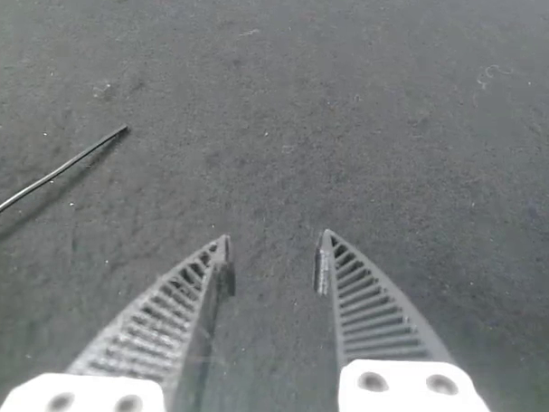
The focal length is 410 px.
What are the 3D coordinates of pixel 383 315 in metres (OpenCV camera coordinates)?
(0.027, 0.027, 0.102)

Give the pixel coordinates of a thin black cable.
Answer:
(49, 176)

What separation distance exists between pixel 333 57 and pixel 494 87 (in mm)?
106

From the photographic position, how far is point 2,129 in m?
0.27

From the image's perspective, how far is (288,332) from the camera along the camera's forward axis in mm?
191

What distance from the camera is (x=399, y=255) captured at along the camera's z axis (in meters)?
0.21

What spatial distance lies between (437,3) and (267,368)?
0.946 feet

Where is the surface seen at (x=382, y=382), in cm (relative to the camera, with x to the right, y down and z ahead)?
(2.0, 3.3, 7.9)

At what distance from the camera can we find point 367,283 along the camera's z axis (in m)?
0.11

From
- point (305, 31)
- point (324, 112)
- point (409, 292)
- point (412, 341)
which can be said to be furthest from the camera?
point (305, 31)

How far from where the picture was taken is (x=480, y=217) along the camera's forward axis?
0.22 m

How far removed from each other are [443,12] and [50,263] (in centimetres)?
31.3

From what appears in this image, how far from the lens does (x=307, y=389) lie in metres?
0.18

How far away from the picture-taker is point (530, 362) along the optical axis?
18.0cm

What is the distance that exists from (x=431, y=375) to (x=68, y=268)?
0.19 m

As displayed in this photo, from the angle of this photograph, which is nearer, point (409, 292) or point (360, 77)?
point (409, 292)

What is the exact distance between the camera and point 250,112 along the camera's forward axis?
264 millimetres

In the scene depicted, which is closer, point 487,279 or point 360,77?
point 487,279
